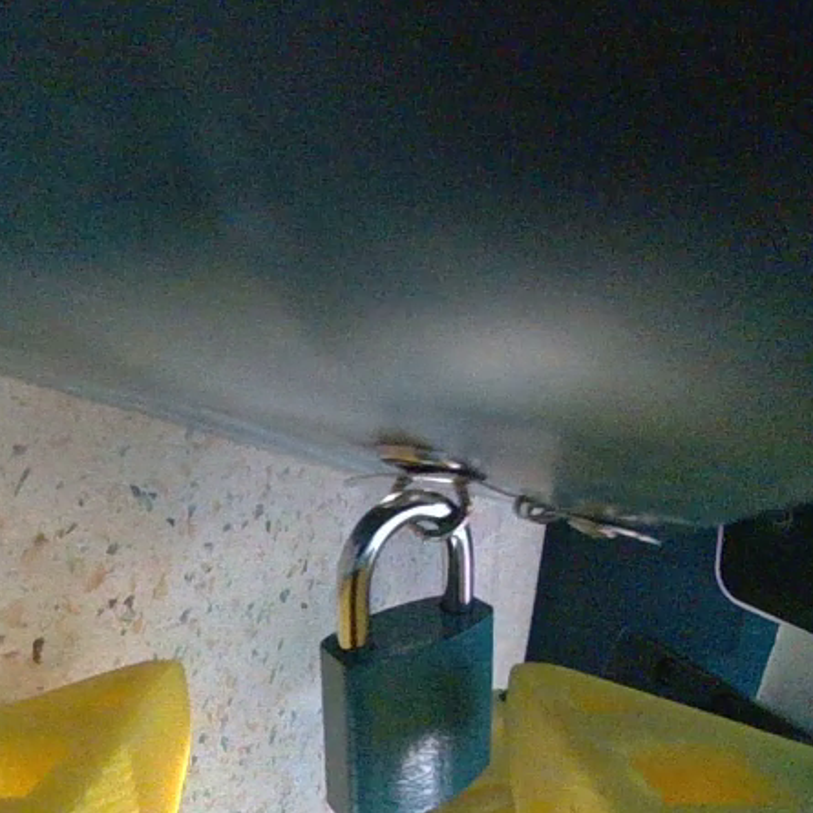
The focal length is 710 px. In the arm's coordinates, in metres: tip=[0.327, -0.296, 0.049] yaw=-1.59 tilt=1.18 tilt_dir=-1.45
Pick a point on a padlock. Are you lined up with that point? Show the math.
Padlock: at (402, 675)
Spot straight below the gripper: (345, 696)
Error right in the image ≈ 0.000 m
Error up in the image ≈ 0.006 m
Image right, in the arm's axes = (cos(yaw), sin(yaw)) = (cos(-1.59), sin(-1.59)) = (-0.019, -1.000)
Image up, in the arm's axes = (-sin(yaw), cos(yaw)) = (1.000, -0.019)
Move = error right × image right + error up × image up = 0.000 × (-0.019, -1.000) + 0.006 × (1.000, -0.019) = (0.006, 0.000) m
Target = tip + move = (0.327, -0.296) + (0.006, 0.000) = (0.333, -0.296) m
Length of the move = √(0.006² + 0.000²) = 0.006 m
Lined up (within 0.02 m)? 0.006 < 0.02, so yes
